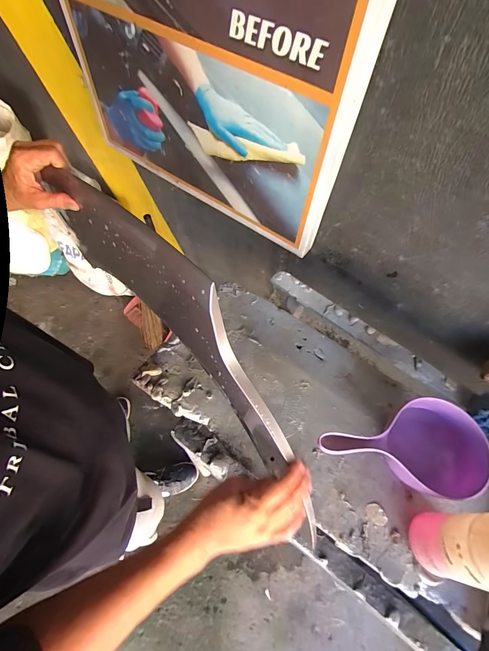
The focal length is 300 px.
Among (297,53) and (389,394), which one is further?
(389,394)

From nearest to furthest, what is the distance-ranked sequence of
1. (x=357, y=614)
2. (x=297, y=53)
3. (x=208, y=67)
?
(x=297, y=53)
(x=208, y=67)
(x=357, y=614)

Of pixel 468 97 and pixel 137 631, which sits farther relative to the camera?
pixel 137 631

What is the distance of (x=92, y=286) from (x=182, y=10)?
132.5 centimetres

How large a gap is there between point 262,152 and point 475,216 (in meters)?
0.44

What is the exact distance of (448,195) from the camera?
21.01 inches

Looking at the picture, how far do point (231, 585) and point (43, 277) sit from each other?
1745mm

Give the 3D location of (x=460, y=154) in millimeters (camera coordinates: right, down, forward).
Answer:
(348, -276, 486)

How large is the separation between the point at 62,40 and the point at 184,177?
576mm

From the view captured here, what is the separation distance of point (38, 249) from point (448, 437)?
6.087 feet

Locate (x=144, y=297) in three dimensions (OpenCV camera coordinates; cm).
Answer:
(-16.0, -4.4, 48.2)

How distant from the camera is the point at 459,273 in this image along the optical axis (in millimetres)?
614

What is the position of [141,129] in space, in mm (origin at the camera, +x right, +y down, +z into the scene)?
(-297, -564, 867)

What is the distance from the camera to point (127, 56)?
0.71 metres

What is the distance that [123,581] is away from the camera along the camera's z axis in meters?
0.32

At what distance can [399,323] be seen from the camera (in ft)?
2.68

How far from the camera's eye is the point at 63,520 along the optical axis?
0.37m

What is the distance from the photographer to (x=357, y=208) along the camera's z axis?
2.194 feet

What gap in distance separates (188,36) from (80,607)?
89.7 centimetres

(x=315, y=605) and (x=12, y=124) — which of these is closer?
(x=315, y=605)

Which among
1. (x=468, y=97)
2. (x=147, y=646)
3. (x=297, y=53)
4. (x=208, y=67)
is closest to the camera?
(x=468, y=97)

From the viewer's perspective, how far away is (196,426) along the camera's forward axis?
58.6cm

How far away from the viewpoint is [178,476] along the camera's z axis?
1267 millimetres
